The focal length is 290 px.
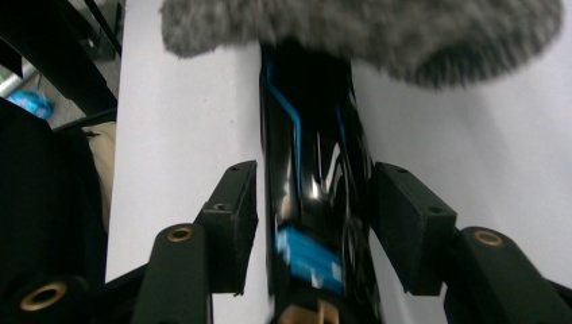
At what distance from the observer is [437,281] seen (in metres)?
0.070

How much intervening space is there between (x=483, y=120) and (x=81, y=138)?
1.101 ft

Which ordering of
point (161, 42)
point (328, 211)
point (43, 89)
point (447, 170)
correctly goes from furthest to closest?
1. point (43, 89)
2. point (161, 42)
3. point (447, 170)
4. point (328, 211)

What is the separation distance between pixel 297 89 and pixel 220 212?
0.126ft

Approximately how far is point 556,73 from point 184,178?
7.58 inches

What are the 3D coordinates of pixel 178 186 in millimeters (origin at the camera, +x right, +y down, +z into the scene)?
(-54, 13, 149)

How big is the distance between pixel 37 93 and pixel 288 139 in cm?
141.0

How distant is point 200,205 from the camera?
14.4 cm

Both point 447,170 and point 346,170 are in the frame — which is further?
point 447,170

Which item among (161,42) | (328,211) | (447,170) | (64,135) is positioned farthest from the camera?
(64,135)

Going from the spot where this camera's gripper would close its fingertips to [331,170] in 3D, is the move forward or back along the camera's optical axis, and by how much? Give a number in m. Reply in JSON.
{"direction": "back", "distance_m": 0.038}

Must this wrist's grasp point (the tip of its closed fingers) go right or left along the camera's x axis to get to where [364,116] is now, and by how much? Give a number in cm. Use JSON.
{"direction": "right", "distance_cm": 3.1}

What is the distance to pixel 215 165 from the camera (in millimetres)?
150

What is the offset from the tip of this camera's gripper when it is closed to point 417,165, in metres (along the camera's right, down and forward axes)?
(0.053, -0.005, 0.024)

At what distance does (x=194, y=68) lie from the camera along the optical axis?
0.575 ft

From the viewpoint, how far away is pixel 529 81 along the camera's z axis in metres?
0.144

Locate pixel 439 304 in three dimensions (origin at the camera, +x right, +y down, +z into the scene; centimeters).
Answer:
(6.0, 5.6, 11.4)

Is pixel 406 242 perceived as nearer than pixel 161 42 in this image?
Yes

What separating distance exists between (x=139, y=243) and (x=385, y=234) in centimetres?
11.6

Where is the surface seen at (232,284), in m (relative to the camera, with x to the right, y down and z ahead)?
(-0.013, 0.030, 0.073)

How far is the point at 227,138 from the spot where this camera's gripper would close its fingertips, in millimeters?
61

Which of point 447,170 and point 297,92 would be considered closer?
point 297,92

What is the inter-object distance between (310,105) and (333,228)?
32 millimetres

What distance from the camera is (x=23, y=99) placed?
3.445ft

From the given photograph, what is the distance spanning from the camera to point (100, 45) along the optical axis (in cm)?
116.9

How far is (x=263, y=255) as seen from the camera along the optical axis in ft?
0.387

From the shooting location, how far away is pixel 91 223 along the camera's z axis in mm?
229
